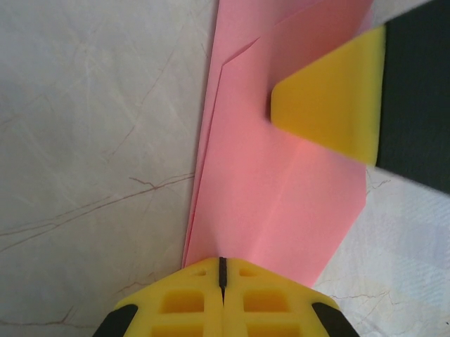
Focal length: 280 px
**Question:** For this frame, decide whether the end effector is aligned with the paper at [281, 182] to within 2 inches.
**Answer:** Yep

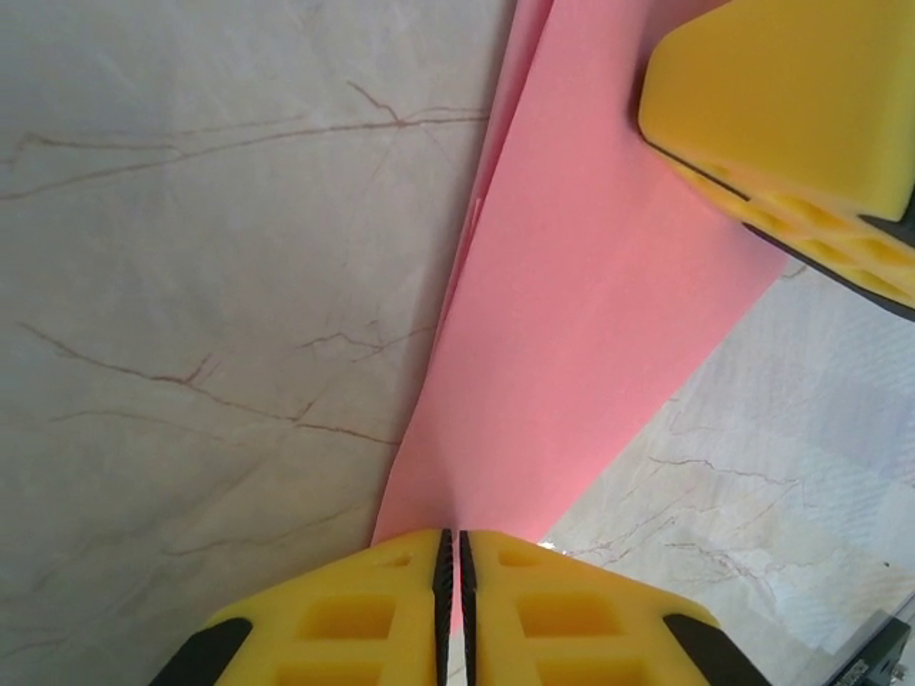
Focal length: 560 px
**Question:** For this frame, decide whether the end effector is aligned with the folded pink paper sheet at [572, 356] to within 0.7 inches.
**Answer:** Nope

